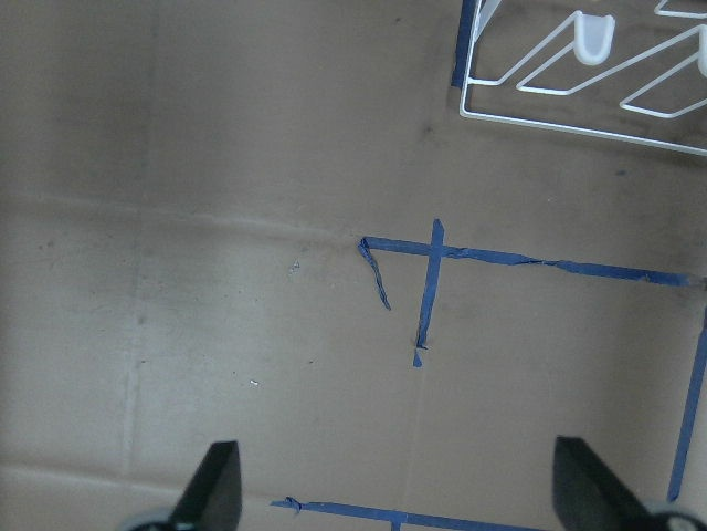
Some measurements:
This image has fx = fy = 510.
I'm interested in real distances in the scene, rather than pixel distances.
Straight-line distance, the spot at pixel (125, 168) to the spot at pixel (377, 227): 21.8 cm.
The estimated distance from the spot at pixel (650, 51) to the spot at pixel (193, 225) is 39.8 cm.
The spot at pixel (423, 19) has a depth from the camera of 41.5 cm.
